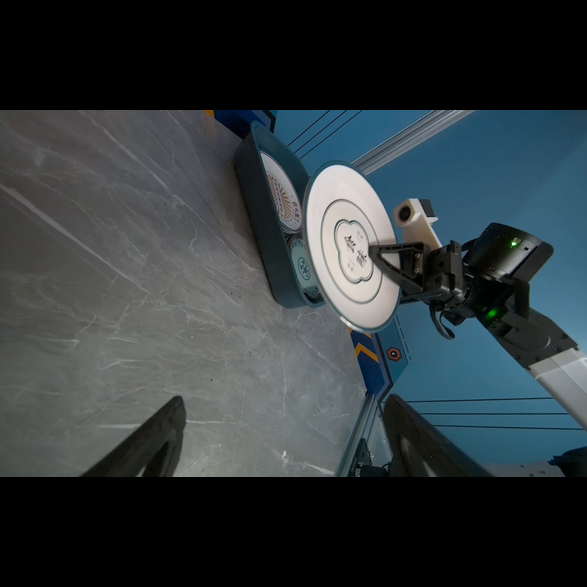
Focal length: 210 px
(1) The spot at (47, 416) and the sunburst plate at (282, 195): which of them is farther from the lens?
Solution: sunburst plate at (282, 195)
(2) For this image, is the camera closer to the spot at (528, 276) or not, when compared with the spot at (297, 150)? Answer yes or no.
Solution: yes
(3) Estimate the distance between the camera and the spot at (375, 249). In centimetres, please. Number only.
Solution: 26.0
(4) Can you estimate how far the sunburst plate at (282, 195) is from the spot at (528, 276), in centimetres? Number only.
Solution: 43.2
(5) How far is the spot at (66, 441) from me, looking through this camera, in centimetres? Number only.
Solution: 15.0
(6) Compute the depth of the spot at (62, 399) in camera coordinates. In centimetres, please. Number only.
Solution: 15.4
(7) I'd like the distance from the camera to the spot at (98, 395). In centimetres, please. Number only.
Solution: 17.0
